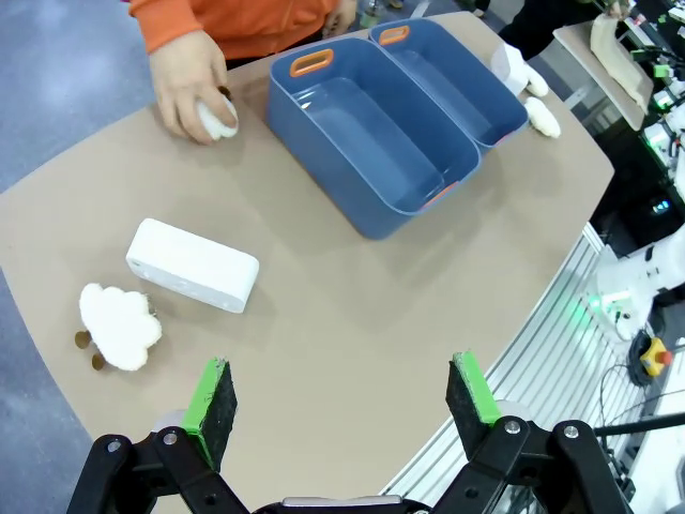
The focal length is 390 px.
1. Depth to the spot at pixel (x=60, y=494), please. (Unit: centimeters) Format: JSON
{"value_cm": 86.4}
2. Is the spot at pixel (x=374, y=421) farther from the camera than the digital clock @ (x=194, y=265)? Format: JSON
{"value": true}
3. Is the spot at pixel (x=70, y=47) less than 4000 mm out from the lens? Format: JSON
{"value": true}
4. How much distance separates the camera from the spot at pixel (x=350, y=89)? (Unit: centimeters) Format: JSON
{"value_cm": 60.1}
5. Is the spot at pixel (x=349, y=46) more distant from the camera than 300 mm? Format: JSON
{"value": true}
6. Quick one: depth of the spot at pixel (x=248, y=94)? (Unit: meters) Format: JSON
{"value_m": 0.542}
